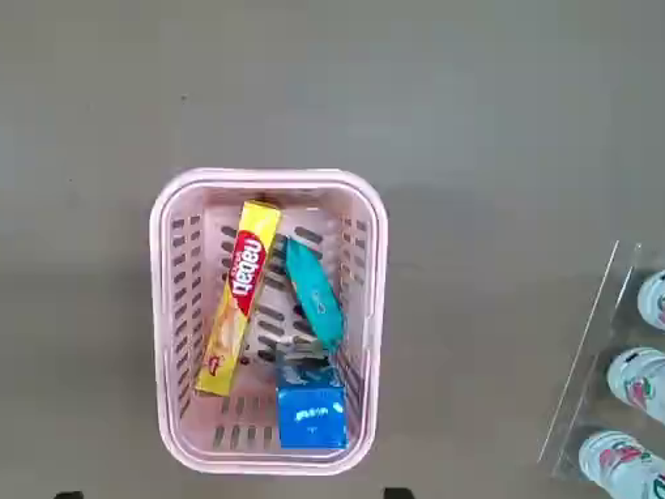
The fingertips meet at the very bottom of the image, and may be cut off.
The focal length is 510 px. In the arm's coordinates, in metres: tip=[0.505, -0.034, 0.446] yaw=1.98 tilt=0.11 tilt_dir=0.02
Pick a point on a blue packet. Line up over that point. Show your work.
Blue packet: at (312, 413)
Going straight down, the gripper lands at: (276, 280)
Error right in the picture ≈ 0.035 m
Error up in the picture ≈ -0.089 m
Picture right, in the arm's axes = (cos(yaw), sin(yaw)) = (cos(1.98), sin(1.98)) = (-0.398, 0.917)
Picture up, in the arm's axes = (-sin(yaw), cos(yaw)) = (-0.917, -0.398)
Move = error right × picture right + error up × picture up = 0.035 × (-0.398, 0.917) + (-0.089) × (-0.917, -0.398) = (0.068, 0.068) m
Target = tip + move = (0.505, -0.034) + (0.068, 0.068) = (0.573, 0.034) m
Length of the move = √(0.068² + 0.068²) = 0.096 m
Already lined up (within 0.02 m)? 0.096 ≥ 0.02, so no
